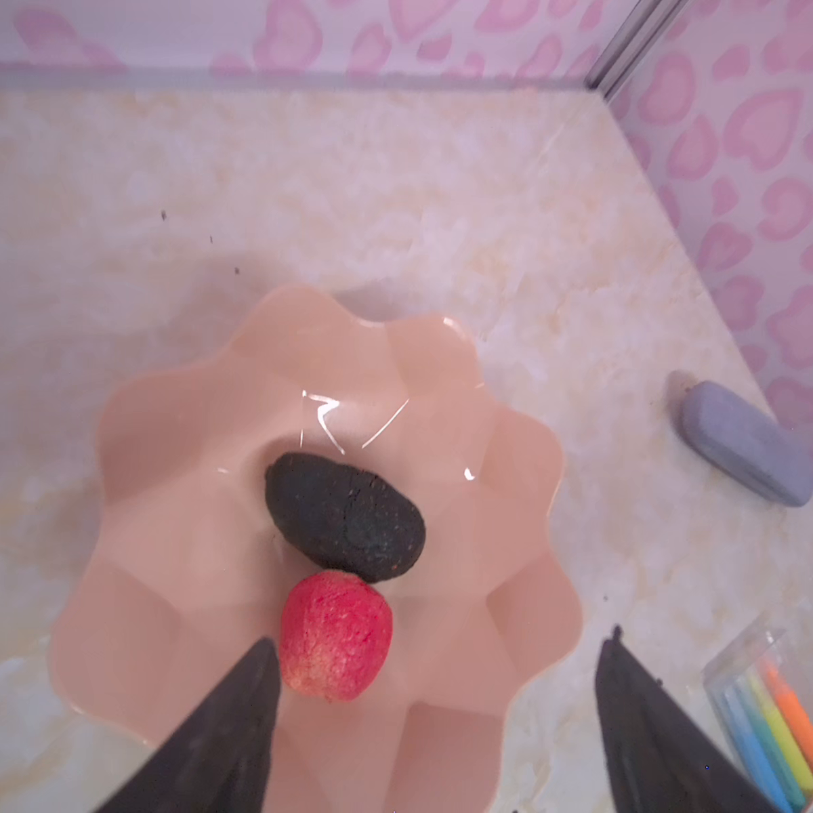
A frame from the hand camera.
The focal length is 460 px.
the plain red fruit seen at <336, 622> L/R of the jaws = left
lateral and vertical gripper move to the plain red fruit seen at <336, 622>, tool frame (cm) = left by 4.5, down by 9.3
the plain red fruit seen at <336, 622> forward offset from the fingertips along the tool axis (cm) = 8.7
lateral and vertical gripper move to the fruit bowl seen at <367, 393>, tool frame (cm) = left by 4.0, down by 3.5
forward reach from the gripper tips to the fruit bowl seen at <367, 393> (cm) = 19.9
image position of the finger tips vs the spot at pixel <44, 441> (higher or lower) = lower
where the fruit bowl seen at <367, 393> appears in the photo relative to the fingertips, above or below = above
